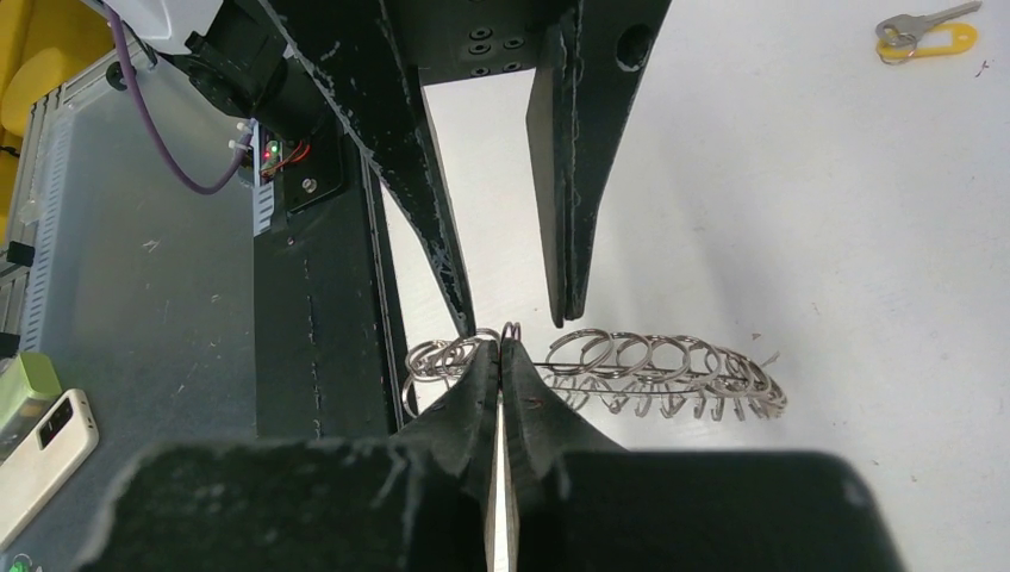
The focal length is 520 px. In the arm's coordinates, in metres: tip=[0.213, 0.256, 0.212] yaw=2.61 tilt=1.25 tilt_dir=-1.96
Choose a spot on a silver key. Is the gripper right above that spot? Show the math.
Silver key: at (903, 30)
Going straight down, the gripper lands at: (625, 416)
Error right in the picture ≈ 0.194 m
Error up in the picture ≈ 0.230 m
Picture right, in the arm's axes = (cos(yaw), sin(yaw)) = (cos(2.61), sin(2.61)) = (-0.862, 0.507)
Picture up, in the arm's axes = (-sin(yaw), cos(yaw)) = (-0.507, -0.862)
Move = error right × picture right + error up × picture up = 0.194 × (-0.862, 0.507) + 0.230 × (-0.507, -0.862) = (-0.284, -0.100) m
Goal = tip + move = (0.213, 0.256) + (-0.284, -0.100) = (-0.071, 0.156) m
Length of the move = √((-0.284)² + (-0.100)²) = 0.301 m
Lined up (within 0.02 m)? 0.301 ≥ 0.02, so no
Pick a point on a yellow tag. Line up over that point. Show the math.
Yellow tag: at (962, 32)
Going straight down, the gripper lands at: (625, 416)
Error right in the picture ≈ 0.221 m
Error up in the picture ≈ 0.218 m
Picture right, in the arm's axes = (cos(yaw), sin(yaw)) = (cos(2.61), sin(2.61)) = (-0.862, 0.507)
Picture up, in the arm's axes = (-sin(yaw), cos(yaw)) = (-0.507, -0.862)
Move = error right × picture right + error up × picture up = 0.221 × (-0.862, 0.507) + 0.218 × (-0.507, -0.862) = (-0.301, -0.076) m
Goal = tip + move = (0.213, 0.256) + (-0.301, -0.076) = (-0.088, 0.180) m
Length of the move = √((-0.301)² + (-0.076)²) = 0.310 m
Lined up before moving (within 0.02 m)? 0.310 ≥ 0.02, so no
